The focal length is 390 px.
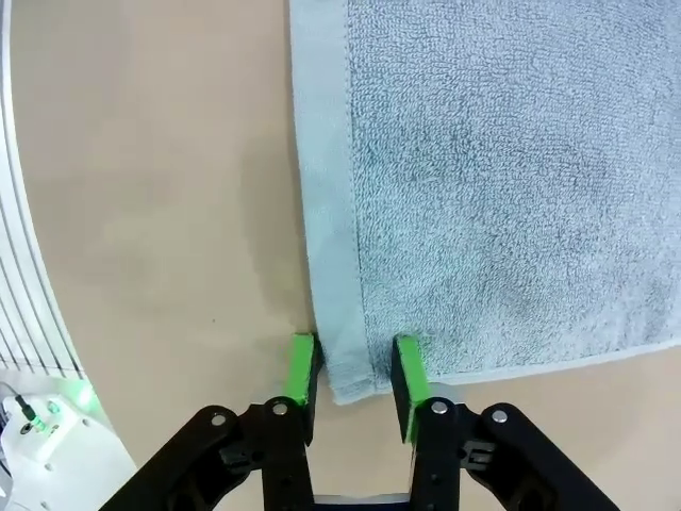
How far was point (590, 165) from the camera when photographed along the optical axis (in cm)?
12.3

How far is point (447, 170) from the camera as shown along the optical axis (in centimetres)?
12.5

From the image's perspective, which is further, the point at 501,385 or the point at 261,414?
the point at 501,385

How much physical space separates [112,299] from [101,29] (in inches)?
4.40

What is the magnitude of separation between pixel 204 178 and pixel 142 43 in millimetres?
56

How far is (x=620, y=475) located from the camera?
21.2 cm

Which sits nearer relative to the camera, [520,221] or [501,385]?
[520,221]

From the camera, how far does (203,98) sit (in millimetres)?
116

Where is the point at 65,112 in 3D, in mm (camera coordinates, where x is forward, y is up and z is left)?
(114, 59, 108)

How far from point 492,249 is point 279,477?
10.6 centimetres

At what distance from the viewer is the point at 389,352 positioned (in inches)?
6.11

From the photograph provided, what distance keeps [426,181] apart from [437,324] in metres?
0.058

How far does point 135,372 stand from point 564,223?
20.1 centimetres

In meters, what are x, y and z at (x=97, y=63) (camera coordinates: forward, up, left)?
(0.108, 0.074, 0.090)

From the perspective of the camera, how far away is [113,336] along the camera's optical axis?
0.155 m

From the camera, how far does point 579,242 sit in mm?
136

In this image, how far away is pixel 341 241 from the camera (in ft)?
0.447

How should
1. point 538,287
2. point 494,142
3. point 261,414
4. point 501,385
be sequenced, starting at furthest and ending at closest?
point 501,385 > point 538,287 > point 494,142 > point 261,414

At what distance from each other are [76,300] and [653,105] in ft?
0.875

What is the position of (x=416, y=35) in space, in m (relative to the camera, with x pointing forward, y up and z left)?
(0.107, 0.074, -0.024)

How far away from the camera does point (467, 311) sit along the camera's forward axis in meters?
0.149

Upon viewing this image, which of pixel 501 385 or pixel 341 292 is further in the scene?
pixel 501 385

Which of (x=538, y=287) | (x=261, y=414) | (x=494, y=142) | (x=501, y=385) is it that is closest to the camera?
(x=261, y=414)
